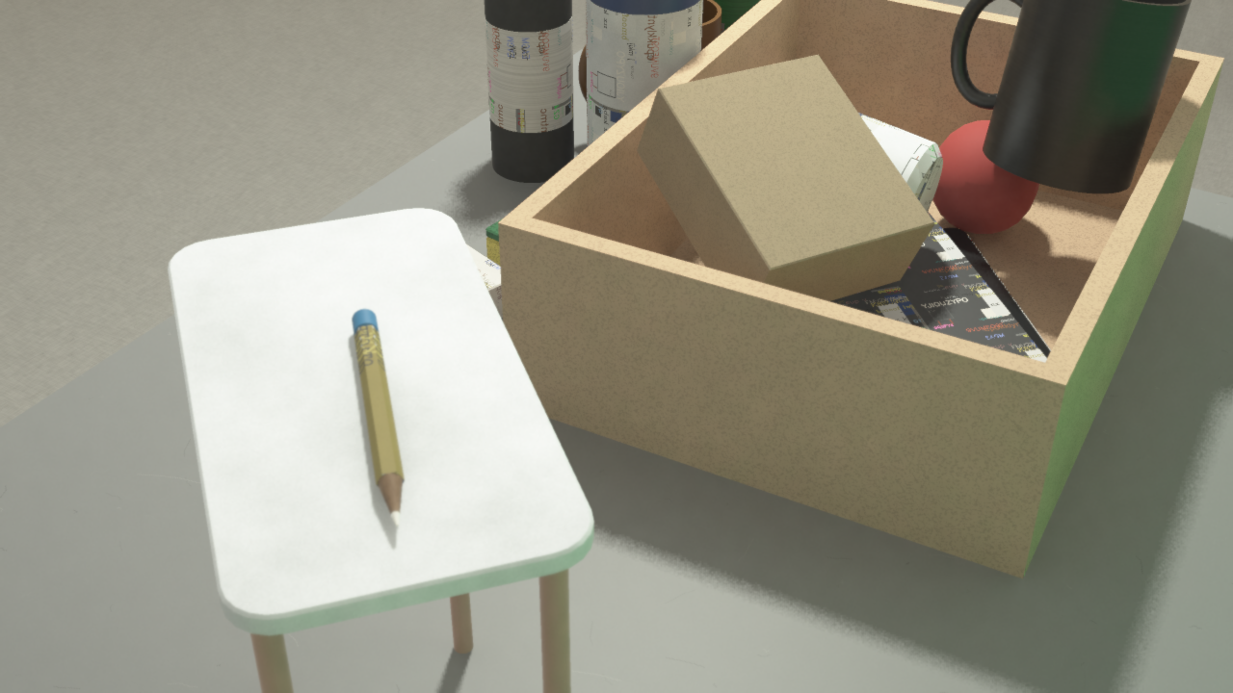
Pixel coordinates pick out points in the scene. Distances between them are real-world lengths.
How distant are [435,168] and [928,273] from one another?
373 mm

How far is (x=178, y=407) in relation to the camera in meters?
0.851

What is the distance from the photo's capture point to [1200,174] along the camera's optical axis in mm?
2393

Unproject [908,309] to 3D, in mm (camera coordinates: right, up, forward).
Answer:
(173, 22, 885)

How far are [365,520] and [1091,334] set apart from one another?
409mm

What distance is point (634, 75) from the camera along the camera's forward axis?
961mm

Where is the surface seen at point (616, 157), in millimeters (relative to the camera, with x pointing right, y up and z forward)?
(0, 110, 865)

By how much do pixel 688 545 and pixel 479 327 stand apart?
0.910ft

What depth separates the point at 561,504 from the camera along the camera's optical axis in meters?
0.443

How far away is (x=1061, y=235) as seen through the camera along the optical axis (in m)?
1.005

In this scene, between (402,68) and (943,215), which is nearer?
(943,215)

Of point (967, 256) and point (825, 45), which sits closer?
point (967, 256)

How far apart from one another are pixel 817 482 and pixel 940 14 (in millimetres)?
407

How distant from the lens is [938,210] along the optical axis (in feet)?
3.251

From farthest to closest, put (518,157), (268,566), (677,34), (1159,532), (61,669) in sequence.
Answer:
(518,157), (677,34), (1159,532), (61,669), (268,566)

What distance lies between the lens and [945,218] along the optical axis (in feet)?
3.269

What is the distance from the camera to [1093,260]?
979 millimetres

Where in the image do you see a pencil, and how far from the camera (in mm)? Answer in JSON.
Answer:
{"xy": [379, 410], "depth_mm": 467}
